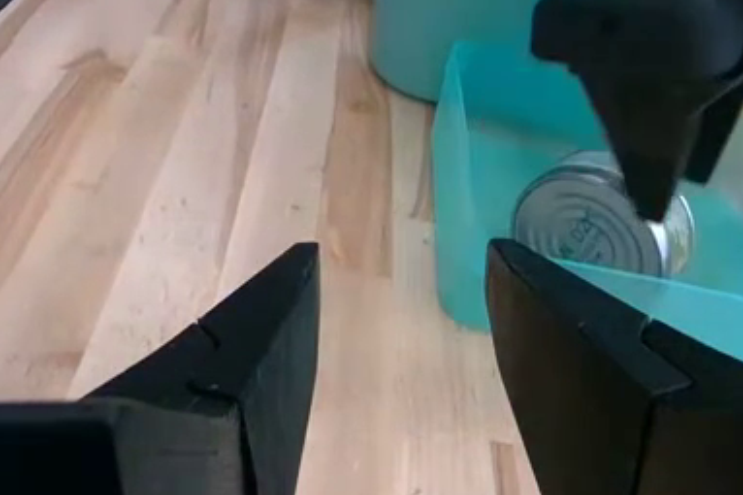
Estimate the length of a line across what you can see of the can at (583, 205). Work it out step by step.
Physical span ≈ 8.3 cm
Opposite edges: (522, 195), (694, 225)
Span in the image = √((694 - 522)² + (225 - 195)²) = 175 px
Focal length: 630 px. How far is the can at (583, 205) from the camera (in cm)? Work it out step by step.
Depth = focal length × physical span / span in the image = 630 × 8.3 / 175 = 29.9 cm
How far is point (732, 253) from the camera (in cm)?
42.1
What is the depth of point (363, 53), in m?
0.50
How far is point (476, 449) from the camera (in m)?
0.27
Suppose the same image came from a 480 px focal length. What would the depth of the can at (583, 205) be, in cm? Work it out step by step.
Depth = focal length × physical span / span in the image = 480 × 8.3 / 175 = 22.8 cm
